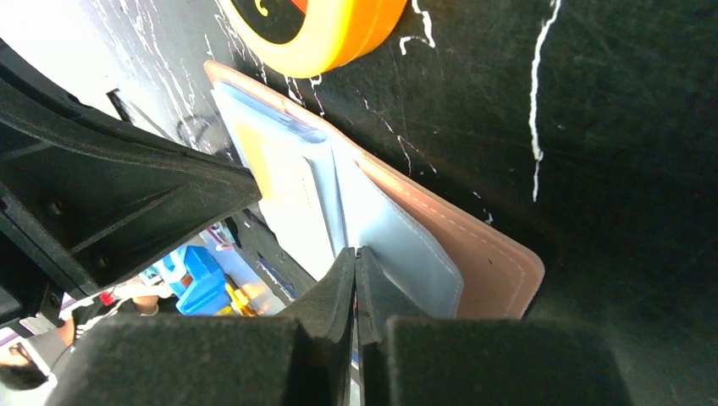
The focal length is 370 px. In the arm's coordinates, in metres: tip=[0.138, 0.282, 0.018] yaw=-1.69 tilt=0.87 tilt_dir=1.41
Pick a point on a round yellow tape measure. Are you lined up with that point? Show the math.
Round yellow tape measure: pixel (307, 35)
Spot straight below the gripper: (368, 244)
Offset right in the picture ≈ 0.004 m
Offset up in the picture ≈ 0.092 m
Picture right, in the arm's axes = (cos(yaw), sin(yaw)) = (cos(-1.69), sin(-1.69)) = (-0.119, -0.993)
Picture up, in the arm's axes = (-sin(yaw), cos(yaw)) = (0.993, -0.119)
Move = offset right × picture right + offset up × picture up = 0.004 × (-0.119, -0.993) + 0.092 × (0.993, -0.119) = (0.091, -0.015) m
New position = tip + move = (0.138, 0.282) + (0.091, -0.015) = (0.229, 0.267) m
Distance to move = √(0.091² + (-0.015)²) = 0.092 m
Lined up (within 0.02 m)? 0.092 ≥ 0.02, so no
